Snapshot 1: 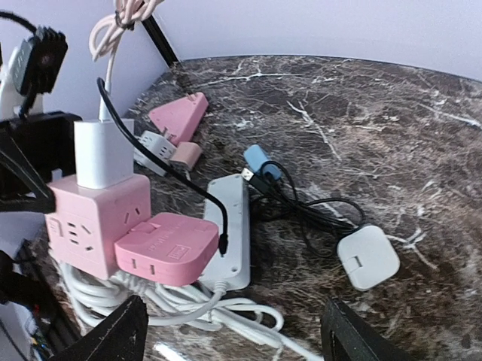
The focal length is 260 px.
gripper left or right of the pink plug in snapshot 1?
Right.

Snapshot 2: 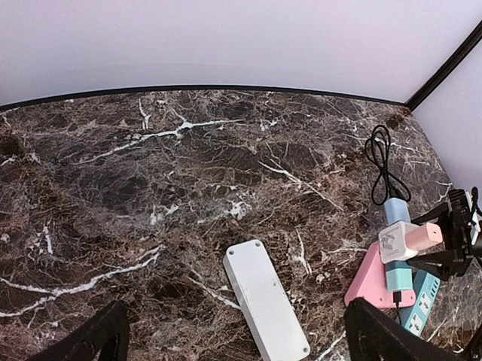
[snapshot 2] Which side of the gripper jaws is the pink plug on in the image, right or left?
Right.

